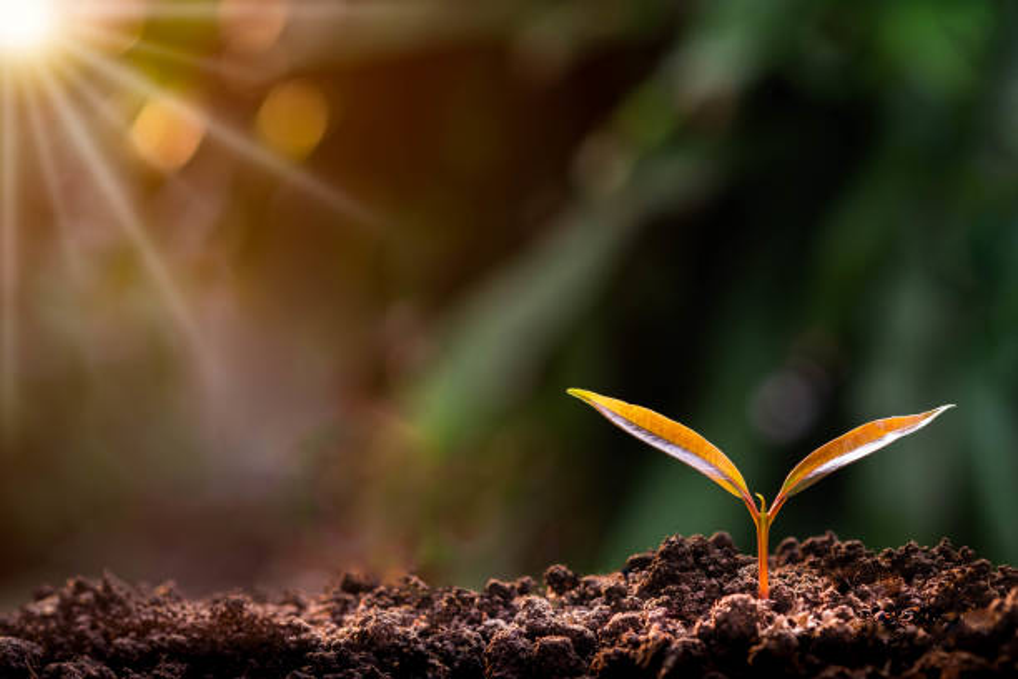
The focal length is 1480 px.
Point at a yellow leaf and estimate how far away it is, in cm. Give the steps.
Location: (671, 440)
Endpoints: (569, 390), (752, 501)
Span in pixels = sqrt((752 - 569)^2 + (501 - 390)^2) = 214 px
True span ≈ 4.5 cm
Distance from the camera = focal length * true span / span in pixels = 1480 * 4.5 / 214 = 31.1 cm
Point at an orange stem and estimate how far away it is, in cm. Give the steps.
Location: (762, 543)
Endpoints: (762, 496), (762, 598)
Span in pixels = 598 - 496 = 102 px
True span ≈ 2.1 cm
Distance from the camera = focal length * true span / span in pixels = 1480 * 2.1 / 102 = 30.5 cm
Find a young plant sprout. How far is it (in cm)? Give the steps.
Location: (732, 476)
Endpoints: (569, 393), (952, 406)
Span in pixels = sqrt((952 - 569)^2 + (406 - 393)^2) = 383 px
True span ≈ 8.1 cm
Distance from the camera = focal length * true span / span in pixels = 1480 * 8.1 / 383 = 31.3 cm
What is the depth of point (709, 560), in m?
0.365
